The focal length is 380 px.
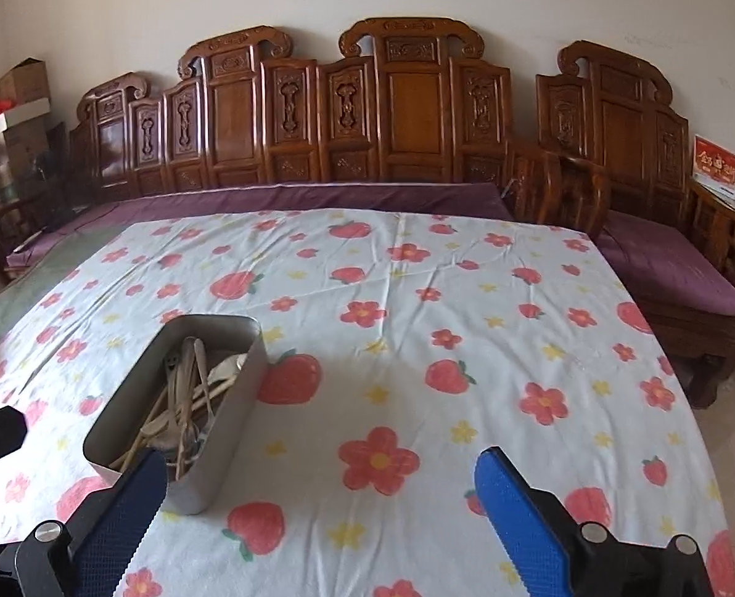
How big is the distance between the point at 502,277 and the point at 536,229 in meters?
0.242

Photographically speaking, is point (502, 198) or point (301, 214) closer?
point (301, 214)

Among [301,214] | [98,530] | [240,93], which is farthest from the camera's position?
[240,93]

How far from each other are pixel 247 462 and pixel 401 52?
1386 millimetres

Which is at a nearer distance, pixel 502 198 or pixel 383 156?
pixel 502 198

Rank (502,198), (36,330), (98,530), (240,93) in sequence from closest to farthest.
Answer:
(98,530) < (36,330) < (502,198) < (240,93)

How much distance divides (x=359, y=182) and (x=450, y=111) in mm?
431

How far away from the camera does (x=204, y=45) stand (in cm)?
122.4

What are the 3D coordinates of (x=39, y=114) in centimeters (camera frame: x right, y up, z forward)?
(-166.8, 108.4, 127.6)

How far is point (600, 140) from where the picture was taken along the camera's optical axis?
44.70 inches

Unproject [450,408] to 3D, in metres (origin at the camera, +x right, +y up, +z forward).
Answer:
(0.082, -0.104, 0.351)

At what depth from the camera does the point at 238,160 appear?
1.408 meters

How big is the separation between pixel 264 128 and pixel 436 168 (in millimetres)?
667

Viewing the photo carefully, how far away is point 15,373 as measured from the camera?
386mm

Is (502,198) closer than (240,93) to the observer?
Yes

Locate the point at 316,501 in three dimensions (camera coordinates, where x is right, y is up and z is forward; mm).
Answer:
(-38, -161, 269)

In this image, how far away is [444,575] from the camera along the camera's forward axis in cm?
21.5

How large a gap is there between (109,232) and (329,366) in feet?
2.677

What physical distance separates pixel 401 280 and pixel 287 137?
105.7 centimetres

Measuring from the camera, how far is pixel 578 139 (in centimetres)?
116.3

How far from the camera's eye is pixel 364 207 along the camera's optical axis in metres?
1.113

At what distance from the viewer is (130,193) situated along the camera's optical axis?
5.006ft

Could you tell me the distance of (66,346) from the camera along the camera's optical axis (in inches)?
17.28
